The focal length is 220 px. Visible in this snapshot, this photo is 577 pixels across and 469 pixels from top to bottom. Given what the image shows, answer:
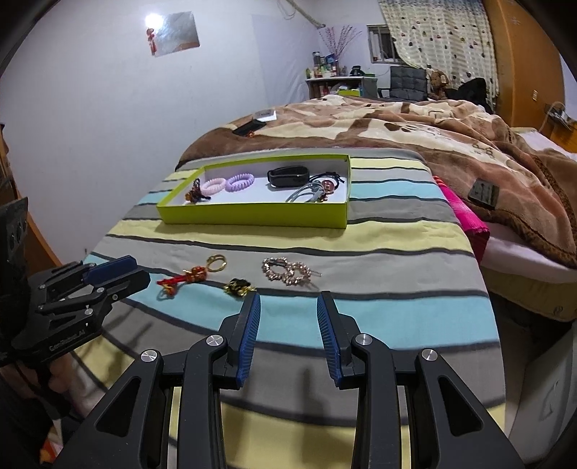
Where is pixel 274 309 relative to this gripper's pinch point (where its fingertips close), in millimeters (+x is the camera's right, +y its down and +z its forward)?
(-12, 19, 47)

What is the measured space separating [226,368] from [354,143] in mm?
705

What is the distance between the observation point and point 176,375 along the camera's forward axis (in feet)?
0.20

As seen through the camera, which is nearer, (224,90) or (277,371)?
(277,371)

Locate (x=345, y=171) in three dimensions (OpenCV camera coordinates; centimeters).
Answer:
(9.3, -11.2, 33.2)

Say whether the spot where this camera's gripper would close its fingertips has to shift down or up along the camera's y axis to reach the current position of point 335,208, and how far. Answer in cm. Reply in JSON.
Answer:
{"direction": "up", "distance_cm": 7.1}

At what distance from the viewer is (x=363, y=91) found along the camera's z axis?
1864mm

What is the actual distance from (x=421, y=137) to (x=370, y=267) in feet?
2.27

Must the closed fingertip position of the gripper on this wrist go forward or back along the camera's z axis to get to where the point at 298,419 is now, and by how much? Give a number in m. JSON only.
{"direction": "back", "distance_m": 0.025}

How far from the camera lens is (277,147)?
0.67 m

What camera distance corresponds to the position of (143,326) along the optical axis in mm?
174

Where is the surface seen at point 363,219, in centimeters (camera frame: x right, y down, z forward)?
(8.7, -2.6, 24.3)

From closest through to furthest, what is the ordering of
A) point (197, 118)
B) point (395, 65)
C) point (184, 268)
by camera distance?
1. point (184, 268)
2. point (197, 118)
3. point (395, 65)

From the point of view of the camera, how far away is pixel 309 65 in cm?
205.8

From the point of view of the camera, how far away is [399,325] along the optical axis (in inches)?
5.67

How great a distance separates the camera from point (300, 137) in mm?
762

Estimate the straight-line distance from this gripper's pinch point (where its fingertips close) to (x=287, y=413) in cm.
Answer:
7.4

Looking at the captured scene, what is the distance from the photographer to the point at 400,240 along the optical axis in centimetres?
20.8

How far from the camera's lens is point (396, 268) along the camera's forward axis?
18.4 centimetres

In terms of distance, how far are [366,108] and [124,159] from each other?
1.56m

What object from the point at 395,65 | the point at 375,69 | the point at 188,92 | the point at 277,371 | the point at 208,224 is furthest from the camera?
the point at 375,69

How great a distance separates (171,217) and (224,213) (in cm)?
9.9

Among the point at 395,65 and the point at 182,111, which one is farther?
the point at 395,65

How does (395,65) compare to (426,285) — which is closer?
(426,285)

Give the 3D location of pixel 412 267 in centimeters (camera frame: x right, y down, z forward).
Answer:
(11.6, 2.3, 18.1)

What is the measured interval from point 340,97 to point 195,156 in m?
1.17

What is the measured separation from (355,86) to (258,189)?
2455 mm
